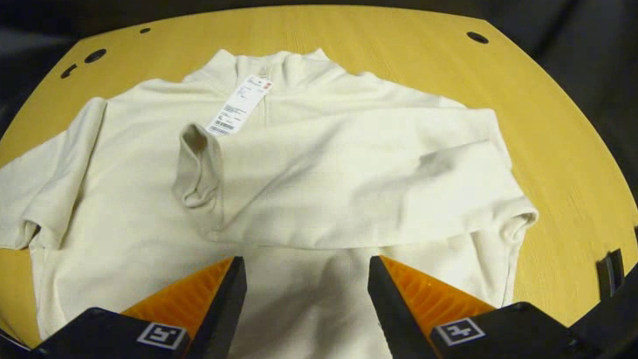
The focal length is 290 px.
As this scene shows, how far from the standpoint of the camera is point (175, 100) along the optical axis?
0.318 metres

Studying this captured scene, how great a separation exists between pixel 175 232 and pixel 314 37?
42.7cm

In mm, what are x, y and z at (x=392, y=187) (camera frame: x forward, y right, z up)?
(248, 66, -9)

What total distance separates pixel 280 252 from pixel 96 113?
30.6 cm

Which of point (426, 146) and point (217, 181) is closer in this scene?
point (217, 181)

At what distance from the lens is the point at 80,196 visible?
229 millimetres

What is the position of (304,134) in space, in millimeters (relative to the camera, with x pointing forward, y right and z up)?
(296, -16, 54)

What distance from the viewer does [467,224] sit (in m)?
0.235

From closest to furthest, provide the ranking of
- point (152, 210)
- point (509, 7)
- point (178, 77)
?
1. point (152, 210)
2. point (178, 77)
3. point (509, 7)

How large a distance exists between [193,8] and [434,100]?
1.749 feet

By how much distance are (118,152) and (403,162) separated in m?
0.323

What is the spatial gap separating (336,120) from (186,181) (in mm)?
176

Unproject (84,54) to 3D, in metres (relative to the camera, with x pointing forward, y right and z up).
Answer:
(0.400, -0.528, 0.299)

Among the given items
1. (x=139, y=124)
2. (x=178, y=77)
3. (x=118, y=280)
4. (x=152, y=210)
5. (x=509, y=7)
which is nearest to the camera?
(x=118, y=280)

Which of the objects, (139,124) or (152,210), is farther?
(139,124)

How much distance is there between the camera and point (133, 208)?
0.234 meters

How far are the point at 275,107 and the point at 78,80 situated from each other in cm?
41.5

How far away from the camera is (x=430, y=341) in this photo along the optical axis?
2.93 inches

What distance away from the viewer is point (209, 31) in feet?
1.456

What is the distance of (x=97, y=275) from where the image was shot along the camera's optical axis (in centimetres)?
18.7

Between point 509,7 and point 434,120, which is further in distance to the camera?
point 509,7

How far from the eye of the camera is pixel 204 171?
0.720ft

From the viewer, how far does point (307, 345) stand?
0.574ft
